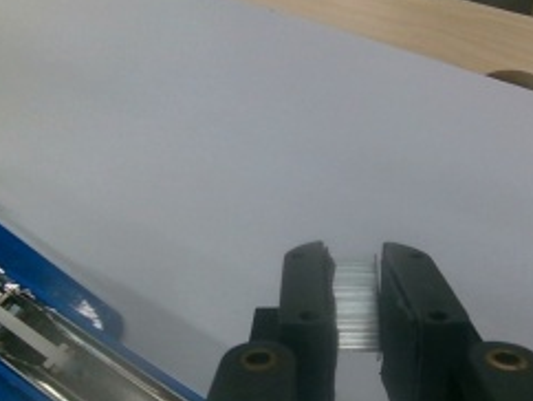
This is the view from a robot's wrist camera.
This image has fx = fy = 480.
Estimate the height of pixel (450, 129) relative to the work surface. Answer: approx. 0.0 cm
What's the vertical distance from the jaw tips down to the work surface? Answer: approx. 6.5 cm
